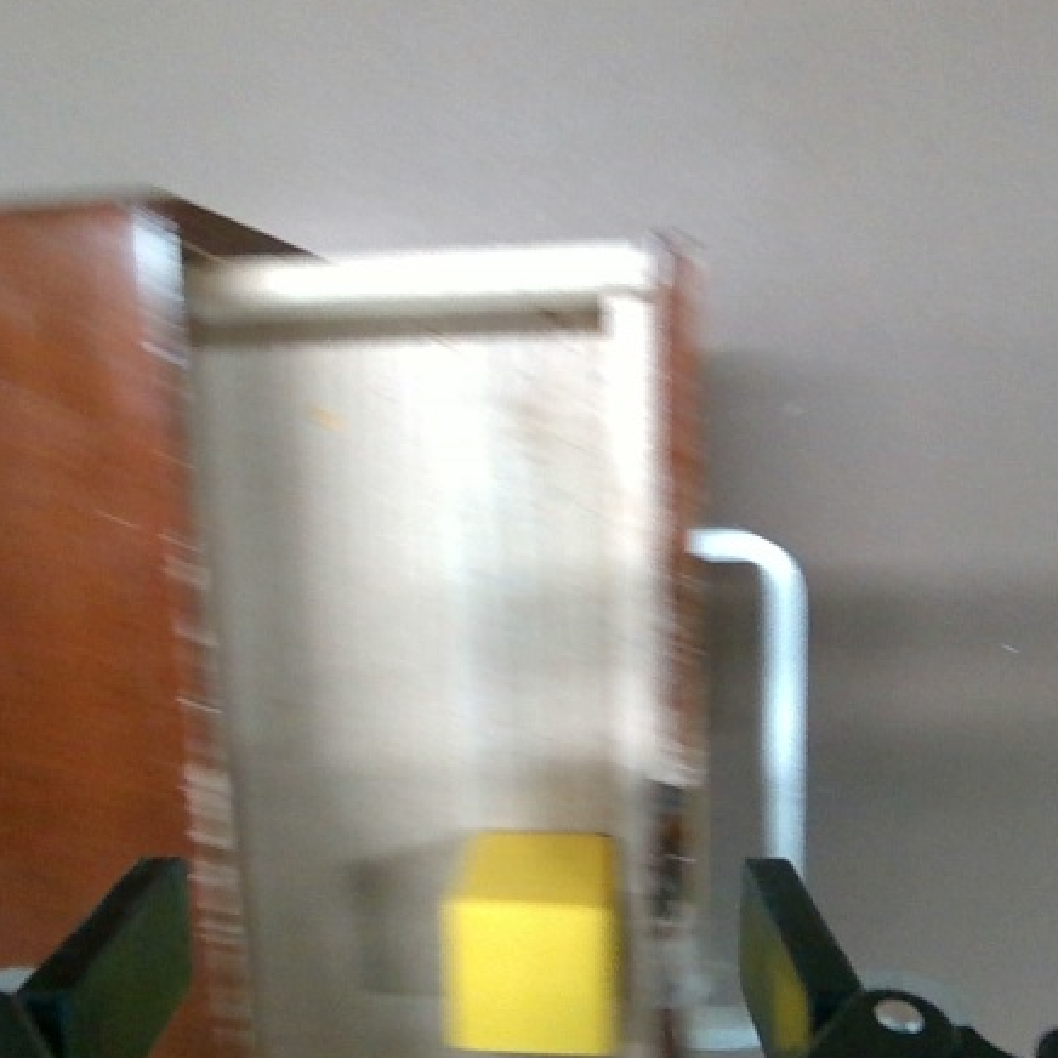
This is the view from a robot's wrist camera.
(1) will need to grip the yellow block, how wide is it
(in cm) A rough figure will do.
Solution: ~5 centimetres.
